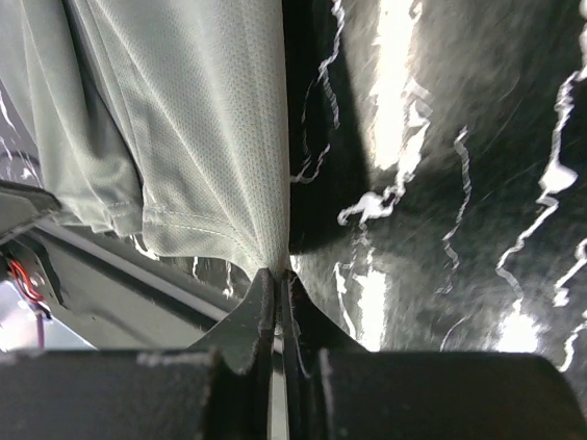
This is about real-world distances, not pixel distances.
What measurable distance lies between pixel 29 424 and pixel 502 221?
12.4 centimetres

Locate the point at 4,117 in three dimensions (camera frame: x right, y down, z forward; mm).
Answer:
(-212, -76, 292)

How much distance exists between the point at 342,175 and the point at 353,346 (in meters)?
0.078

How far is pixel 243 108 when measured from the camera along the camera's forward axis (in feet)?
0.446

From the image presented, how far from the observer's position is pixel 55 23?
0.181 meters

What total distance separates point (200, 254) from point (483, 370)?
18.0 centimetres

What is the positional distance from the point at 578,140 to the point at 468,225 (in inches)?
1.46

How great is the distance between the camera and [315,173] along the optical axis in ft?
0.503

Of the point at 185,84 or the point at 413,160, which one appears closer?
the point at 413,160

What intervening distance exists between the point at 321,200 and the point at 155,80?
82 millimetres

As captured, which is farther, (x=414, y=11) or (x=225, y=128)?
(x=225, y=128)

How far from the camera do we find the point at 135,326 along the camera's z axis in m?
0.319

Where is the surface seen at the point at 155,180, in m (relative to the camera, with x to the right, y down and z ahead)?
(-0.066, -0.019, 0.193)

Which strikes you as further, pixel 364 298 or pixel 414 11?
pixel 364 298

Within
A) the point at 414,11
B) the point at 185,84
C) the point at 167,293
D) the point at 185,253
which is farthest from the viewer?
the point at 167,293

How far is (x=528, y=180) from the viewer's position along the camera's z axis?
11.3 centimetres

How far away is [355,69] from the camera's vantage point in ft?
0.416

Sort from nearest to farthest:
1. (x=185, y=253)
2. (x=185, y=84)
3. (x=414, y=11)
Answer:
1. (x=414, y=11)
2. (x=185, y=84)
3. (x=185, y=253)

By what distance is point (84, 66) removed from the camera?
19.3 centimetres

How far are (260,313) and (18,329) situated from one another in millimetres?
651

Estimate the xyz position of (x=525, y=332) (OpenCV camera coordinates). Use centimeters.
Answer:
(7.6, 3.7, 13.3)

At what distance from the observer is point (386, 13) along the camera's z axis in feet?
0.376

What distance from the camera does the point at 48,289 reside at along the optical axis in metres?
0.395
